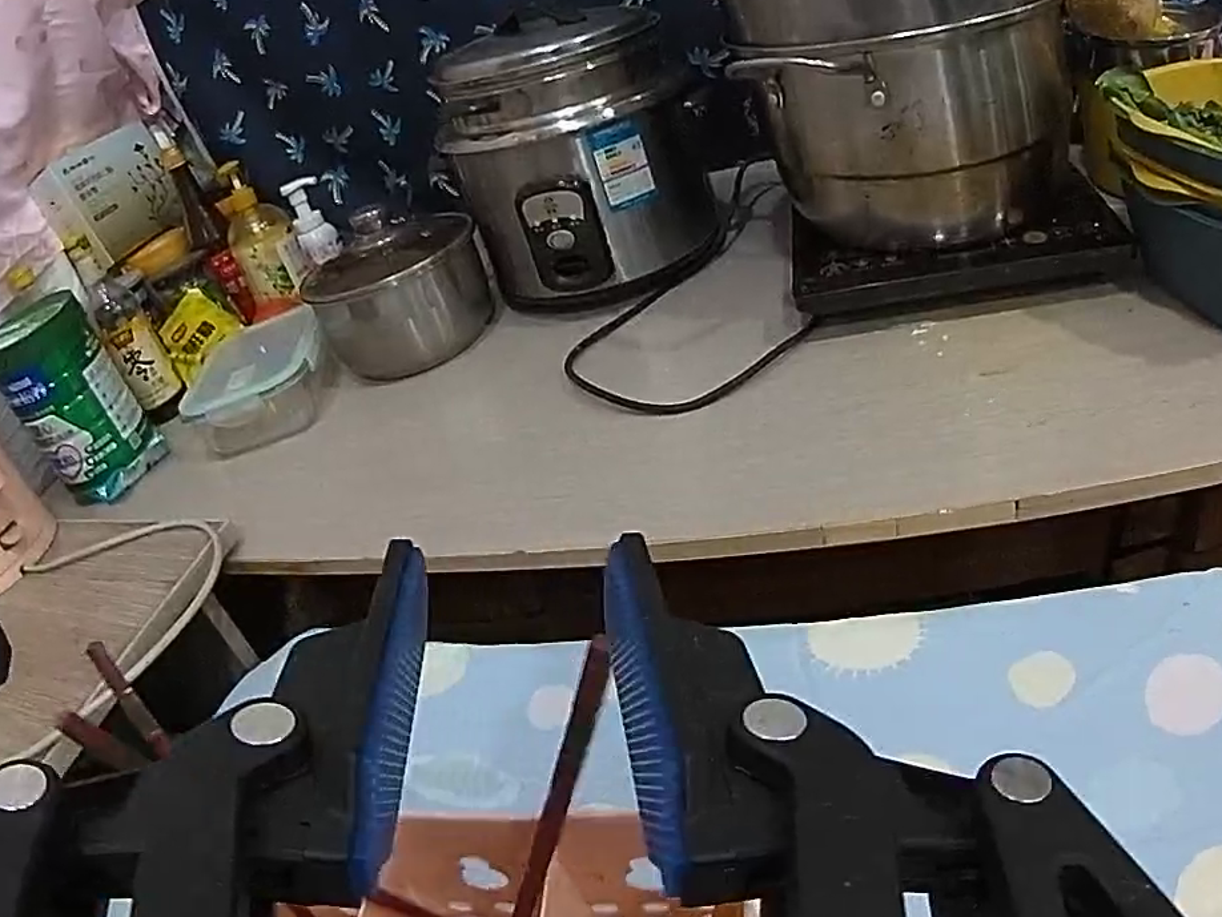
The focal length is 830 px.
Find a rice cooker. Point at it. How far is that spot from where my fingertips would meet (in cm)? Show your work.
Where the fingertips would meet: pixel (522, 590), depth: about 12.9 cm
Rice cooker: pixel (573, 127), depth: about 69.4 cm
Ahead = object depth - fingertip depth = 69.4 - 12.9 = 56.5 cm
Right of the fingertips: about 4.9 cm
Down from the fingertips: about -24.1 cm
Straight-line distance = sqrt(ahead^2 + right^2 + down^2) = sqrt(56.5^2 + 4.9^2 + (-24.1)^2) = 61.6 cm
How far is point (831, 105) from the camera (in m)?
0.534
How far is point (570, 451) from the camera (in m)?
0.599
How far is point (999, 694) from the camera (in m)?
0.329
